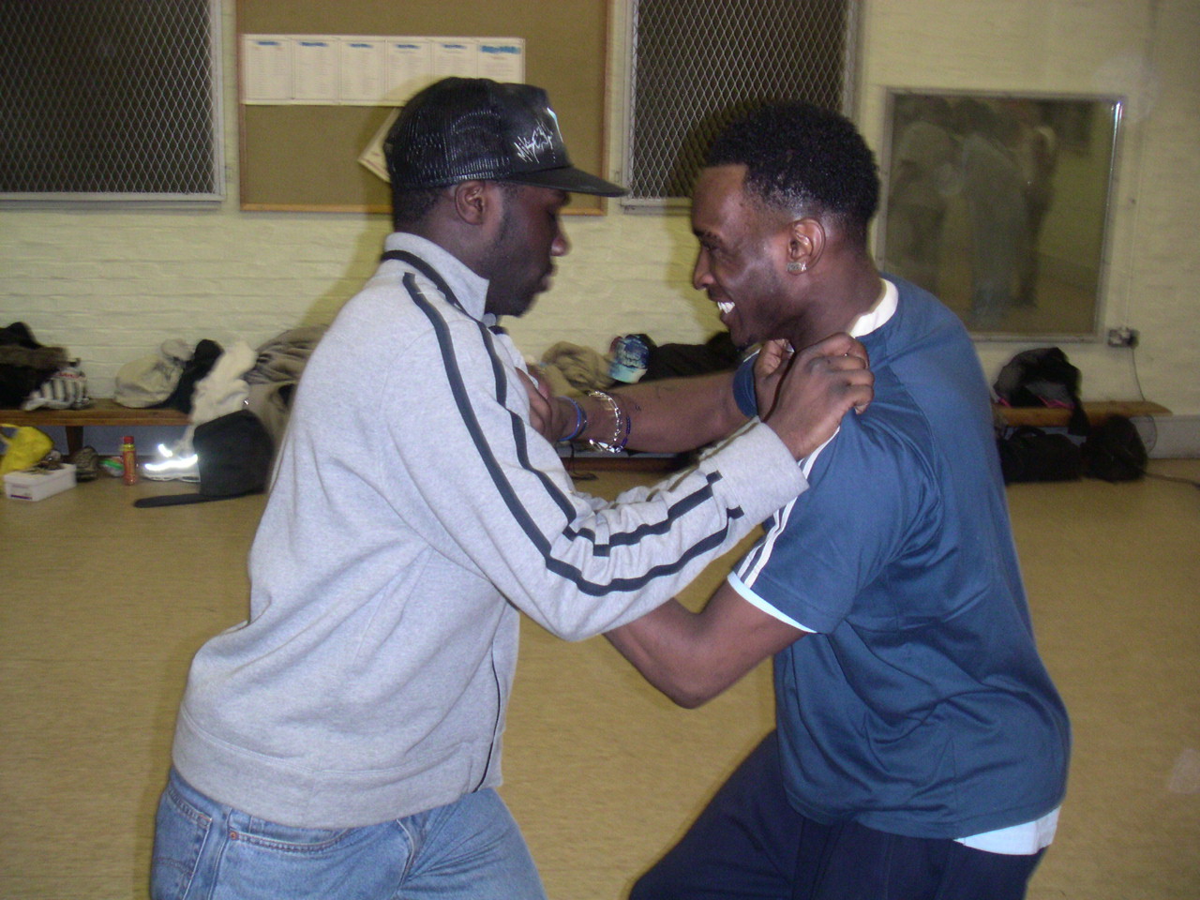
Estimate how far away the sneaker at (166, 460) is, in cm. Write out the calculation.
Edge pixels: (140, 465), (198, 467)
Real size parallel to the image plane ≈ 24.4 cm
Size in the image = √((198 - 140)² + (467 - 465)²) = 58 px
Focal length ≈ 1390 px
Distance = focal length × real size / size in the image = 1390 × 24.4 / 58 = 584.8 cm
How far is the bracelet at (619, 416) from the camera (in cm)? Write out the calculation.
Edge pixels: (605, 391), (605, 452)
Real size parallel to the image plane ≈ 7.0 cm
Size in the image = 452 - 391 = 61 px
Distance = focal length × real size / size in the image = 1390 × 7.0 / 61 = 159.5 cm
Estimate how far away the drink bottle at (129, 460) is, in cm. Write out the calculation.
Edge pixels: (126, 435), (130, 485)
Real size parallel to the image plane ≈ 20.4 cm
Size in the image = √((130 - 126)² + (485 - 435)²) = 50 px
Distance = focal length × real size / size in the image = 1390 × 20.4 / 50 = 567.1 cm
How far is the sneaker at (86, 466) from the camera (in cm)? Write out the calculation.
Edge pixels: (85, 446), (85, 481)
Real size parallel to the image plane ≈ 14.8 cm
Size in the image = 481 - 446 = 35 px
Distance = focal length × real size / size in the image = 1390 × 14.8 / 35 = 587.8 cm
